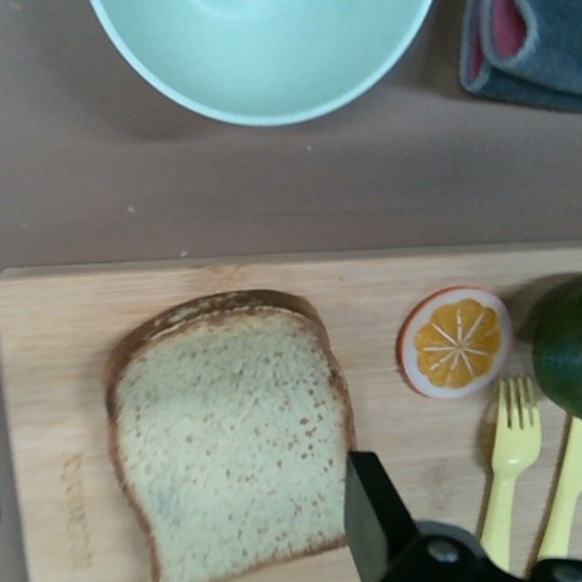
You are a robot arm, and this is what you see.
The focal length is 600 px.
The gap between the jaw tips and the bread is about 0.109 meters.
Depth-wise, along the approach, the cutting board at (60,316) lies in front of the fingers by 0.099 meters.
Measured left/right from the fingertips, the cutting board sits 0.056 meters left.
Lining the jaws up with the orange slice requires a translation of 0.127 meters right and 0.003 meters up.
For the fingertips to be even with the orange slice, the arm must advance 0.120 meters.
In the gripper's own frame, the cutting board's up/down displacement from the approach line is 0.019 meters up.
